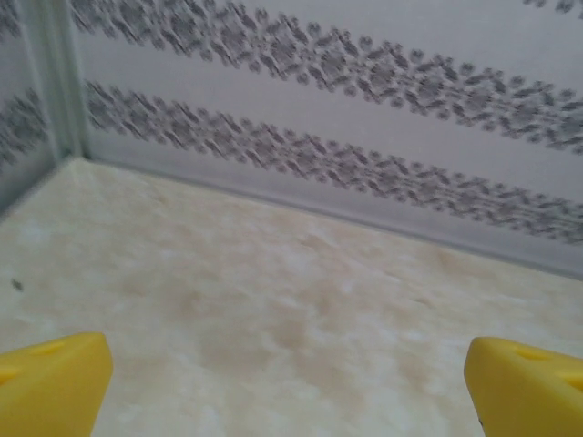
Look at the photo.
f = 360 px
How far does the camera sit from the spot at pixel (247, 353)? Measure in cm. roughly 34.7 cm
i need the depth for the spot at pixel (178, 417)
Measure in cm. roughly 29.4 cm
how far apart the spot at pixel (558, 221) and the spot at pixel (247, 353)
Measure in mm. roughly 472 mm
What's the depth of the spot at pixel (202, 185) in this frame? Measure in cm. roughly 52.0 cm
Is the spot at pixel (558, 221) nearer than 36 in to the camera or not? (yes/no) yes
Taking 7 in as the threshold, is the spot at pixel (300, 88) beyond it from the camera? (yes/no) yes
